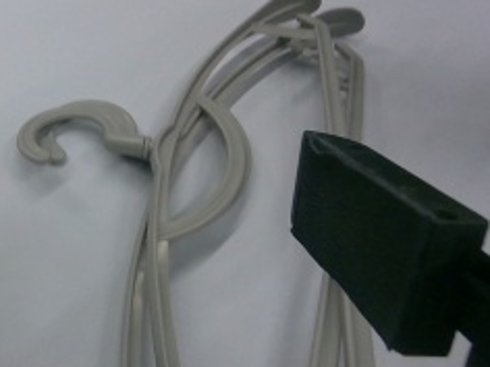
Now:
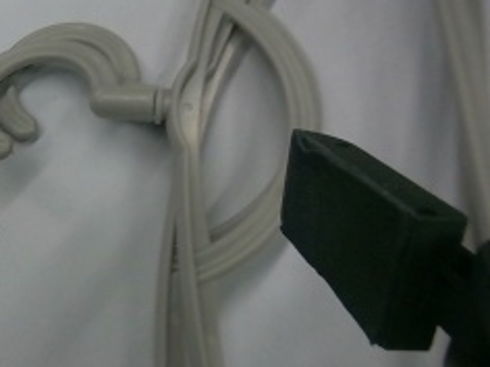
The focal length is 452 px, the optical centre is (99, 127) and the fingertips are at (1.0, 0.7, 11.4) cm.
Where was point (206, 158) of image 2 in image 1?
[174, 186]
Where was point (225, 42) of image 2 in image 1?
[195, 120]
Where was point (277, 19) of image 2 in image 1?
[232, 114]
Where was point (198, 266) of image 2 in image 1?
[159, 232]
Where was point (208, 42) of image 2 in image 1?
[183, 117]
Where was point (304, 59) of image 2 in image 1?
[244, 137]
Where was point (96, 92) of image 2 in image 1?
[107, 135]
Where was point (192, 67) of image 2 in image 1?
[170, 127]
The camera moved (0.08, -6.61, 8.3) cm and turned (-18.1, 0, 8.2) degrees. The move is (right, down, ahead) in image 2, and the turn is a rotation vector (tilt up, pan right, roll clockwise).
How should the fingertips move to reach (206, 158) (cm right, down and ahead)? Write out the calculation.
Match in image 1: (174, 186)
Lens distortion: small
Corrected for the turn = (174, 186) rotated by (18.1, 0, -8.2) degrees = (172, 31)
Disparity in y = 31 − 158 = -127 px
Pixels from centre = 31 − 127 = -96 px
Depth = (focal length × move down − pixels from centre × move ahead) / disparity = (452 × (-6.61) − (-96) × 8.3) / (-127) = (-2987.72 − (-796.8)) / (-127) = -2190.92 / (-127) = 17.3 cm
Right of the camera = (x − centre x) × depth / focal length = (206 − 99) × 17.3 / 452 = 4.1 cm
Down from the camera = (y − centre y) × depth / focal length = (158 − 127) × 17.3 / 452 = 1.2 cm
Offset = (right, down, depth) − fingertips = (4.1, 1.2, 17.3) − (1.0, 0.7, 11.4) = (3.1, 0.5, 5.9) cm
Would the fingertips close on that exact spot? no
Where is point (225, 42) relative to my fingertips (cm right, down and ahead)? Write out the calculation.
Match in image 1: (195, 120)
Lens distortion: small
Corrected for the turn = (195, 120) rotated by (18.1, 0, -8.2) degrees = (188, -43)
Disparity in y = -43 − 42 = -85 px
Pixels from centre = -43 − 127 = -170 px
Depth = (focal length × move down − pixels from centre × move ahead) / disparity = (452 × (-6.61) − (-170) × 8.3) / (-85) = (-2987.72 − (-1411)) / (-85) = -1576.72 / (-85) = 18.5 cm
Right of the camera = (x − centre x) × depth / focal length = (225 − 99) × 18.5 / 452 = 5.2 cm
Down from the camera = (y − centre y) × depth / focal length = (42 − 127) × 18.5 / 452 = -3.5 cm
Offset = (right, down, depth) − fingertips = (5.2, -3.5, 18.5) − (1.0, 0.7, 11.4) = (4.2, -4.2, 7.1) cm
Would the fingertips close on that exact spot? no
